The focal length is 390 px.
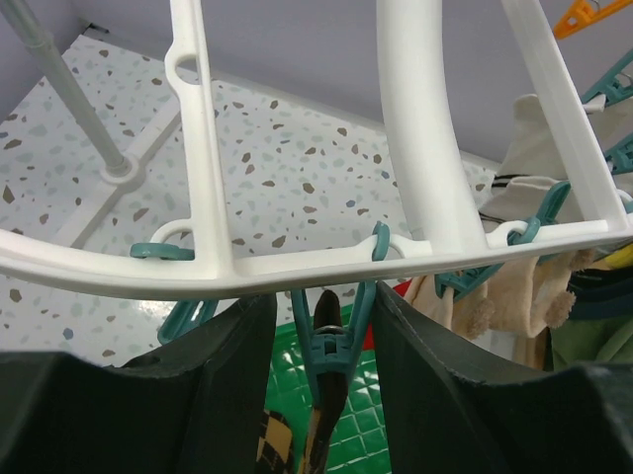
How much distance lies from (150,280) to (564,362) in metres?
0.43

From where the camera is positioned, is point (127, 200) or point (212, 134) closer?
point (212, 134)

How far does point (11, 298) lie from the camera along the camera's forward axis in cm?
51.0

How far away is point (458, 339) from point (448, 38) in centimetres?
54.9

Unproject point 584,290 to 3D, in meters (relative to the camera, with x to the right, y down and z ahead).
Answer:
(0.246, 0.045, 0.364)

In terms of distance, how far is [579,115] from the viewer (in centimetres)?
17.5

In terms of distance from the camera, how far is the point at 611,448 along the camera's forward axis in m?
0.03

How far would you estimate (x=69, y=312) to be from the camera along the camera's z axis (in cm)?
51.0

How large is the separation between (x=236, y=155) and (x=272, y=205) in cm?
10.8

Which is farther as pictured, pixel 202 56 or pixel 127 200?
pixel 127 200

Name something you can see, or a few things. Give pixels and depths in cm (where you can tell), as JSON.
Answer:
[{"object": "teal clothespin", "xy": [324, 346], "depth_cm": 14.3}, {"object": "white hanger", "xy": [415, 118]}]

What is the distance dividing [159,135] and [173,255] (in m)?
0.57

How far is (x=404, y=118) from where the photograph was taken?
14.3 centimetres

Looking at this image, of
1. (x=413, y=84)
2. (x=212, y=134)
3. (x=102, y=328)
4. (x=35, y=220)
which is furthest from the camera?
(x=35, y=220)

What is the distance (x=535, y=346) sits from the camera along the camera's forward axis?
49.6cm

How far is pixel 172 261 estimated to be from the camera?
10.6cm

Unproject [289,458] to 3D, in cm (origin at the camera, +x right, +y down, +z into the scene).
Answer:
(-4.1, 25.2, 45.0)

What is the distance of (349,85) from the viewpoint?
0.65 m
